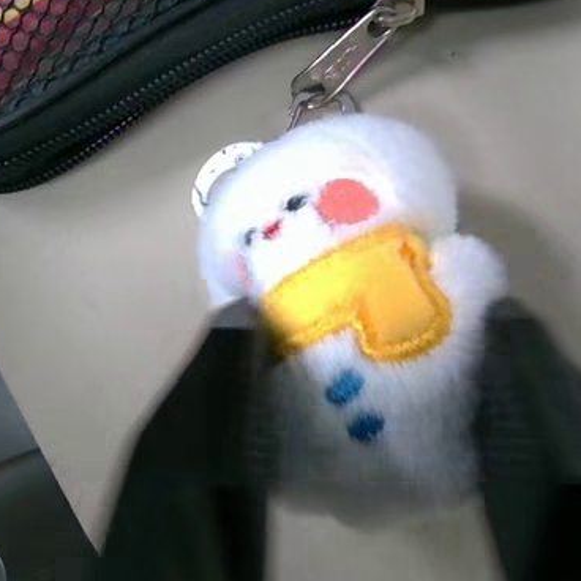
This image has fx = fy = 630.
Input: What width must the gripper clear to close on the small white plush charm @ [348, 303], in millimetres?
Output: approximately 35 millimetres
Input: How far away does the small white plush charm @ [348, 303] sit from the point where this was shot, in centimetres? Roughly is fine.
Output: approximately 8 centimetres
